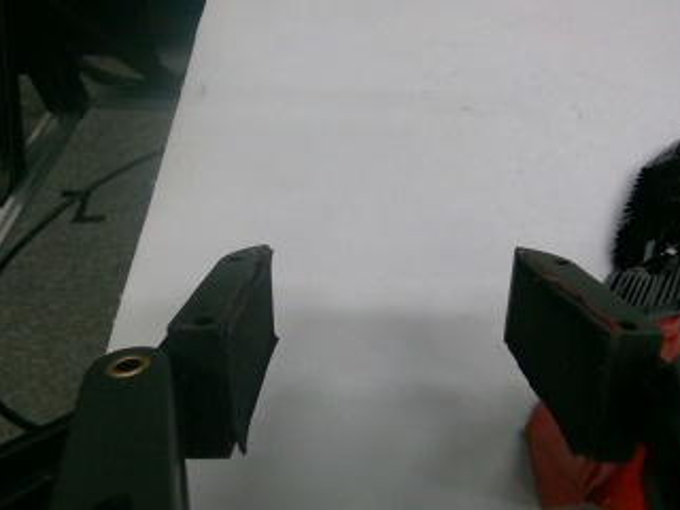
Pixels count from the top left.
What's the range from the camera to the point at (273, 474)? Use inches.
4.2

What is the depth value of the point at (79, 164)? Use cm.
108.0

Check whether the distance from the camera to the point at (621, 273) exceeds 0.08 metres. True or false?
true

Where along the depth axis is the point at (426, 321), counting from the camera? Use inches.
5.2

